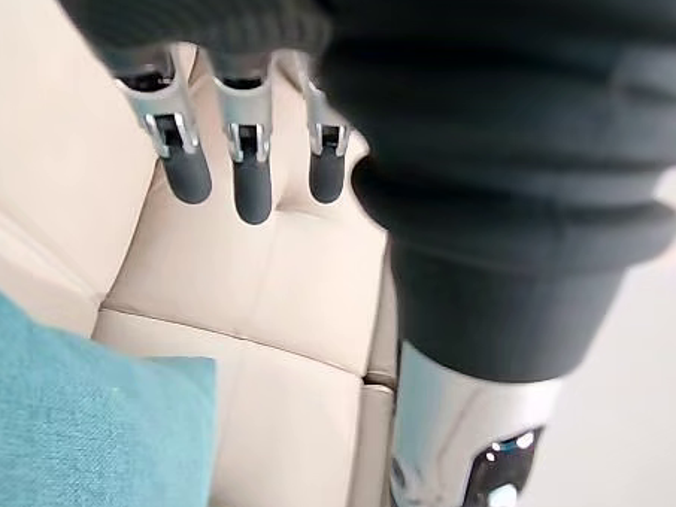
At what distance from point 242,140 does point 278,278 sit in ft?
1.766

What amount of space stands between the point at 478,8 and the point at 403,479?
8.1 cm

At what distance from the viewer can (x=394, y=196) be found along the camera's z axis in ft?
0.210

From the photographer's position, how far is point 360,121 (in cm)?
6.4

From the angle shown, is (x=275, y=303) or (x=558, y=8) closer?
(x=558, y=8)

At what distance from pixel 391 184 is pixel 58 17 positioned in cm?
40.9

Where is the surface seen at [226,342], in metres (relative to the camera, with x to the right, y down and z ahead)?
(-0.161, 0.127, 0.634)

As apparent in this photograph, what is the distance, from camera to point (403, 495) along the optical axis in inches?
3.55

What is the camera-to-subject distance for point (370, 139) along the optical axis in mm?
64

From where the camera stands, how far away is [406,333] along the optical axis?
72mm

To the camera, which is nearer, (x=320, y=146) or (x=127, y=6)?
(x=127, y=6)

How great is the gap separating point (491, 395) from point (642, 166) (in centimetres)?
3.6

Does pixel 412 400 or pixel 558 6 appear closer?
pixel 558 6

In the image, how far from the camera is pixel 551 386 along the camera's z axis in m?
0.067

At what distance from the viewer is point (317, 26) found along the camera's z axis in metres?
0.068

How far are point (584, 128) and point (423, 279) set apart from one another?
26 millimetres

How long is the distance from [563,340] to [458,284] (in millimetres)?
17

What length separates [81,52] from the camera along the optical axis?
1.359 ft

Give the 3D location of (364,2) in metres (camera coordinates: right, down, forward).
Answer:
(0.003, -0.030, 0.058)

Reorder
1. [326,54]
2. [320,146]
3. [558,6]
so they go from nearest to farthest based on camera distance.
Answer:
[558,6], [326,54], [320,146]

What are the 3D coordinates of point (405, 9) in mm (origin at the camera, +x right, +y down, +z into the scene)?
(8, -28, 56)

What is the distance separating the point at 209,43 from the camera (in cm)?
8.0

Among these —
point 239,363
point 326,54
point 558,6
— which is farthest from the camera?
point 239,363
